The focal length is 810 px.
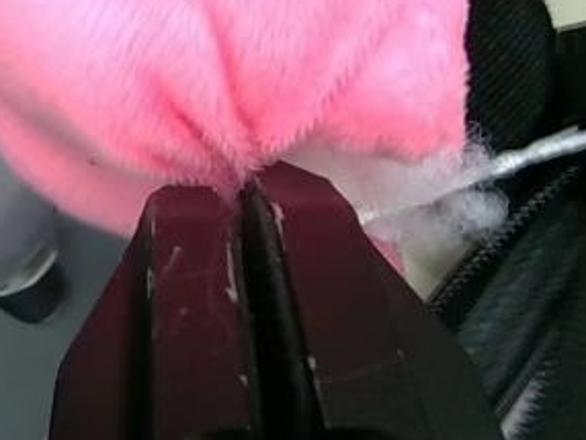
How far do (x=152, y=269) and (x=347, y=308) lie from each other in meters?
0.018

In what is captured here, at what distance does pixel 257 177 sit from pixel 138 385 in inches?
1.27

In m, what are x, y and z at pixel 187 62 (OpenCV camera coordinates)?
(-0.011, -0.017, 0.083)

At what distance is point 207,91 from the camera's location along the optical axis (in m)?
0.085

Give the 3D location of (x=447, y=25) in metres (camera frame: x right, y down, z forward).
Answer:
(0.018, -0.023, 0.096)

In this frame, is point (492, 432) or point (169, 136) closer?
point (492, 432)

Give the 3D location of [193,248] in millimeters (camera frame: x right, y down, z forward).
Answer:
(-9, 3, 76)

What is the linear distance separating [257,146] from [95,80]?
0.020m

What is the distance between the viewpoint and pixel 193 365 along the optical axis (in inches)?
2.51

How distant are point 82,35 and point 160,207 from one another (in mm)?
20

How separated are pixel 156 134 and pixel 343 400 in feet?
0.123

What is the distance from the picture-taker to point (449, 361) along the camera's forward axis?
0.069 m

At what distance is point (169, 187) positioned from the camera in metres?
0.089

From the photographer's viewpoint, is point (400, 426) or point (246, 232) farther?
point (246, 232)

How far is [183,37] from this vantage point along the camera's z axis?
0.269ft

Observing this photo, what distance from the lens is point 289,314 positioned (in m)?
0.069

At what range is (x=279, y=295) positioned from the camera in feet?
0.236

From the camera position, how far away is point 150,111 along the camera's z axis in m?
0.085

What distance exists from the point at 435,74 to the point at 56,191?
52 millimetres

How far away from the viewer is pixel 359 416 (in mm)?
62
